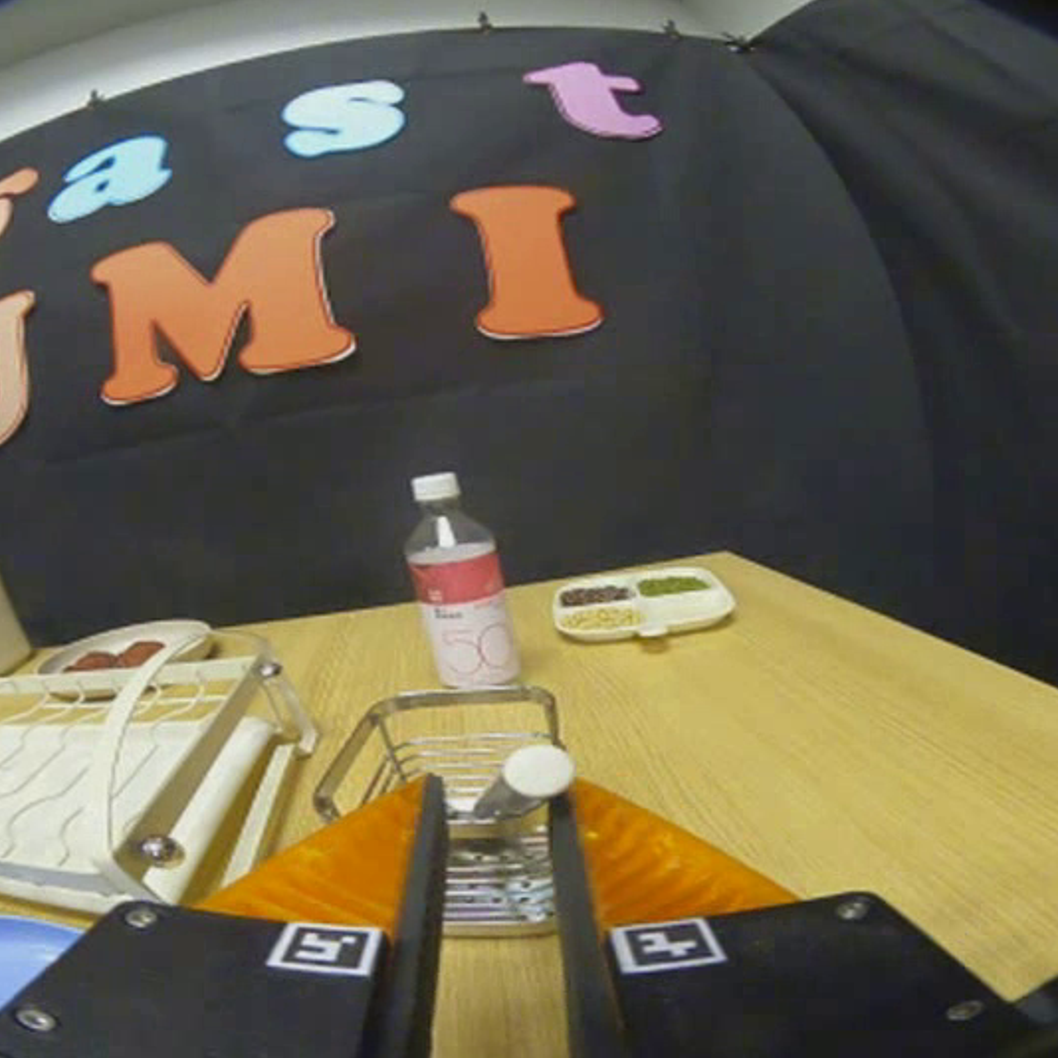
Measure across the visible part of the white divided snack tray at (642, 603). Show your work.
True size: about 16.7 cm
Edge pixels: (549, 614), (733, 595)
Size in the image = sqrt((733 - 549)^2 + (614 - 595)^2) = 185 px
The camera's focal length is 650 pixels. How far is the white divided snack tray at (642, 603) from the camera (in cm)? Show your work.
Depth = focal length * true size / size in the image = 650 * 16.7 / 185 = 58.7 cm
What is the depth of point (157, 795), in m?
0.217
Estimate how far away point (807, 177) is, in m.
0.635
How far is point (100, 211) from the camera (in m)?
0.645
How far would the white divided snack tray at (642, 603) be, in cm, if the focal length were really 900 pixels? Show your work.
Depth = focal length * true size / size in the image = 900 * 16.7 / 185 = 81.2 cm
